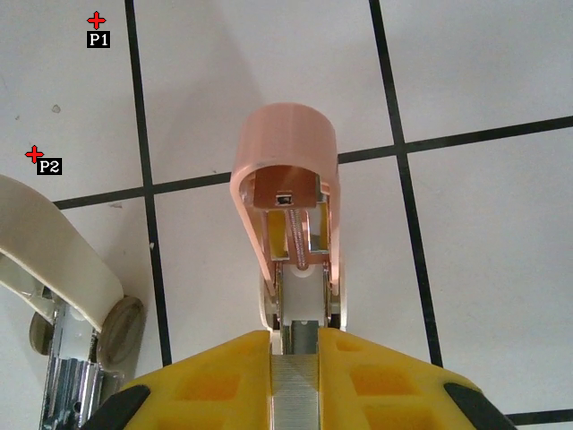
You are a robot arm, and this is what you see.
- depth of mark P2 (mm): 149
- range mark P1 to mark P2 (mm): 63
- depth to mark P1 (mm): 150
